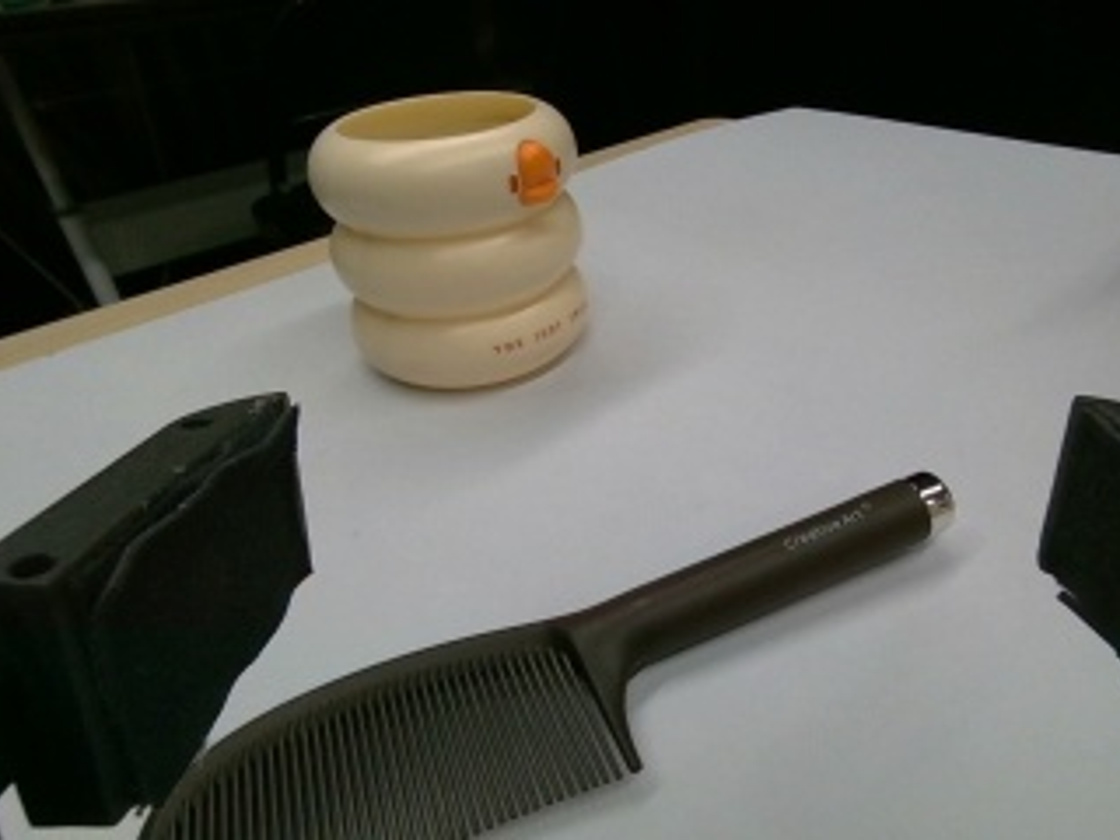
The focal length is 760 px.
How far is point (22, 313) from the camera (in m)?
1.547
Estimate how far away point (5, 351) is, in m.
0.418
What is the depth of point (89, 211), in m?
1.457
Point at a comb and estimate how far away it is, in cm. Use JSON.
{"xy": [467, 733], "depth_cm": 17.6}
